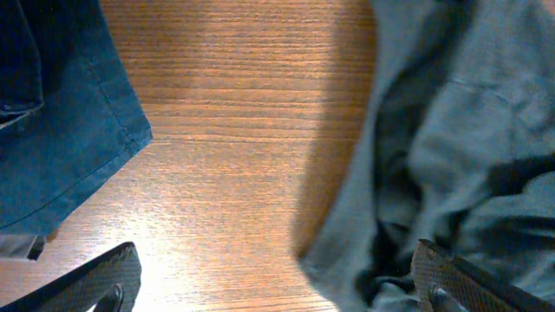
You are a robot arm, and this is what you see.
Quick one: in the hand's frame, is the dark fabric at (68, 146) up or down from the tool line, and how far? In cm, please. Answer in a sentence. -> Move the gripper 2.3 cm up.
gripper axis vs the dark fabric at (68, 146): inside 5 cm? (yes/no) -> no
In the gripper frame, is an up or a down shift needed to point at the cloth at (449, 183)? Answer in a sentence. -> Move down.
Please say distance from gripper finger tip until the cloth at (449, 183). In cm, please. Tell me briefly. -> Estimated at 15.7 cm.
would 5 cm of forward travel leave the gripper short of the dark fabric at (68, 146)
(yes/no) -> no
